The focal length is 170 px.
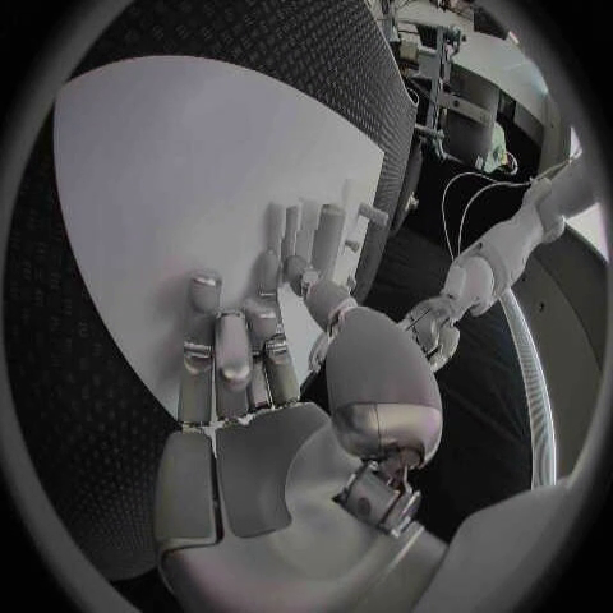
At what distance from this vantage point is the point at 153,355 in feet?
0.261

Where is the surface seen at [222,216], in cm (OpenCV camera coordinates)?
(-4.6, -4.1, 8.8)

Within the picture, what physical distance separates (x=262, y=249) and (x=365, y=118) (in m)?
0.205

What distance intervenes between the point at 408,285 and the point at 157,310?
66.11 inches

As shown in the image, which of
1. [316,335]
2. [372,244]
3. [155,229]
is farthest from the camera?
[372,244]

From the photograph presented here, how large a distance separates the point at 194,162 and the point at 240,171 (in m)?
0.028

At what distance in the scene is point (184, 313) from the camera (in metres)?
0.091

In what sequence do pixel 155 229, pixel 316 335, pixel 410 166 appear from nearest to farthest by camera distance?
pixel 155 229, pixel 316 335, pixel 410 166

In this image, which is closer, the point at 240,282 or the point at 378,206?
the point at 240,282

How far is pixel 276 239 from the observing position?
132mm

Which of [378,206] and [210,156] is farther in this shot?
[378,206]

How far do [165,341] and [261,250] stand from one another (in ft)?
0.273

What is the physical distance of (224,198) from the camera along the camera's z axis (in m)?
0.084

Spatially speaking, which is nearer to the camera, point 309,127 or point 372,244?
point 309,127

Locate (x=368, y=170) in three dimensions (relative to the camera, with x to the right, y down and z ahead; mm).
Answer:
(102, -165, 222)

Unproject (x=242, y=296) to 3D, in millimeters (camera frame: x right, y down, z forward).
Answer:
(-46, -5, 127)

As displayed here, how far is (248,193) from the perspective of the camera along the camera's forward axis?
0.096 metres

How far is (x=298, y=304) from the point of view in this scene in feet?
0.670

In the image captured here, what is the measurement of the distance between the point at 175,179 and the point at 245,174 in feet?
0.137

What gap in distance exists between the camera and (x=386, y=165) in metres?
0.296

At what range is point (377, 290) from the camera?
134.2cm

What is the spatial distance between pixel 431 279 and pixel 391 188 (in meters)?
1.486

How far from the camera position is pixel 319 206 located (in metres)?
0.159
